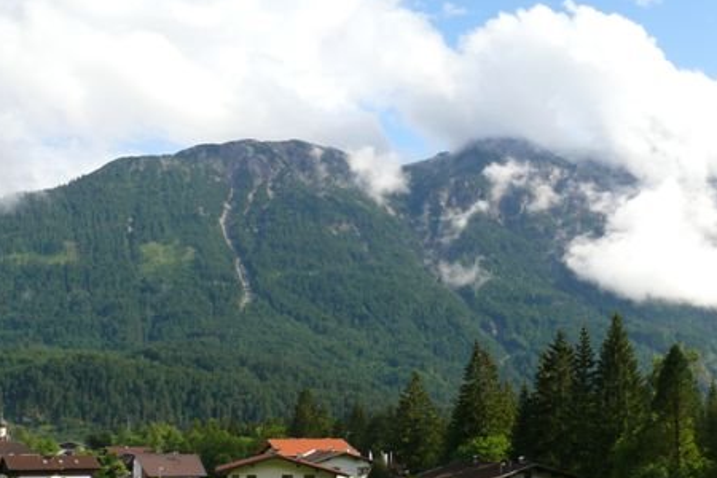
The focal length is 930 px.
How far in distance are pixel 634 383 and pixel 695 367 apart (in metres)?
8.54

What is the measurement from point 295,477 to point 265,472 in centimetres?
246

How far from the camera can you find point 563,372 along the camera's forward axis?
259 feet

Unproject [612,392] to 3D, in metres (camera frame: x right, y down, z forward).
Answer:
(19.43, 11.77, 71.11)

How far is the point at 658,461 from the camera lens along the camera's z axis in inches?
2323

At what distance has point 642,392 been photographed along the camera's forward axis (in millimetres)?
70640

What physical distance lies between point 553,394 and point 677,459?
19843 mm

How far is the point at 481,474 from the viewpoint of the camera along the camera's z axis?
244ft

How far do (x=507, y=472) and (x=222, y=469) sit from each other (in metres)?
22.5

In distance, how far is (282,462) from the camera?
7408 centimetres

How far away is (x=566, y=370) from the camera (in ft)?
259

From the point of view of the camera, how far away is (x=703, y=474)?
177 ft

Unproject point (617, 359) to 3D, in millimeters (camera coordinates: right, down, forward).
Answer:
(20178, 9388, 72582)

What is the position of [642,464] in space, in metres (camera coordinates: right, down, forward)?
(18.30, 14.52, 59.71)

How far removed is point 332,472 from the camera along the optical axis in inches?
2930

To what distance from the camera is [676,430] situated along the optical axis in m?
60.7
